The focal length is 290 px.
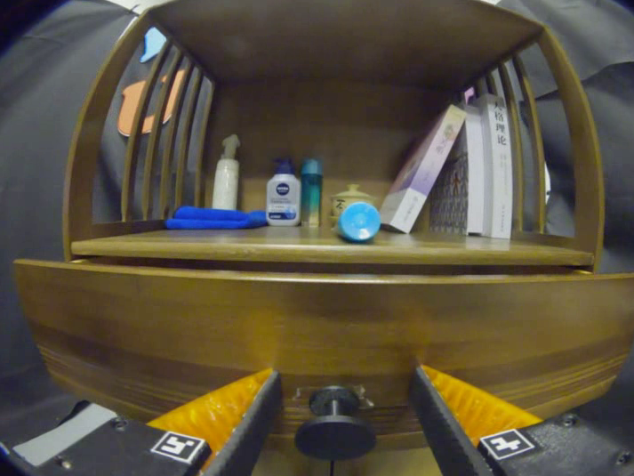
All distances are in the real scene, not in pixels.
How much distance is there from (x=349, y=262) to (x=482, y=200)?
11.35 inches

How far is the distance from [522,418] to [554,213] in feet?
3.041

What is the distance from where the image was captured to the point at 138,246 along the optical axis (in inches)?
7.76

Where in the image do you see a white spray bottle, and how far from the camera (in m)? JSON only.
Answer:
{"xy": [225, 173], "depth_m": 0.508}

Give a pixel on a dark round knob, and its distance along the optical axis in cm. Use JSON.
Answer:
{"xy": [336, 428], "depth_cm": 9.5}

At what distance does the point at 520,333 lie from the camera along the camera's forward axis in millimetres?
132

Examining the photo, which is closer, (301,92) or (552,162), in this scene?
(301,92)

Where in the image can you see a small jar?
[352, 198]

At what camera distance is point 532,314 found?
13.0 centimetres

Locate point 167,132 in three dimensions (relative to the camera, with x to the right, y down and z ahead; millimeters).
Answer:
(-251, -205, 396)

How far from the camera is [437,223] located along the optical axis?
0.492 metres

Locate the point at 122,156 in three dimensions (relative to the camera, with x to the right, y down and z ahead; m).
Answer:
(-0.743, -0.368, 0.847)

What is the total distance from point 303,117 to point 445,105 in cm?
31.1

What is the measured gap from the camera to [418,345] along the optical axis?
5.33 inches

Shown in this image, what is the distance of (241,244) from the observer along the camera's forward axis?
20.0 centimetres

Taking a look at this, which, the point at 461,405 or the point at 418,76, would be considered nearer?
the point at 461,405

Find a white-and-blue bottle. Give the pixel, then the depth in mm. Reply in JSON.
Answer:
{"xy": [283, 193], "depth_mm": 505}

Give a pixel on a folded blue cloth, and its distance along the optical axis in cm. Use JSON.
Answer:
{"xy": [213, 219], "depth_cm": 40.8}

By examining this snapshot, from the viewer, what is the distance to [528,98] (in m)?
0.275

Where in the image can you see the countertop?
(480, 249)

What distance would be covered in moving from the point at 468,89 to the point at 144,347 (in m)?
0.683

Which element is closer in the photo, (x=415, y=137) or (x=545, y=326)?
(x=545, y=326)

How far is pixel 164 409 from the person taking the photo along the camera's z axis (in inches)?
5.87
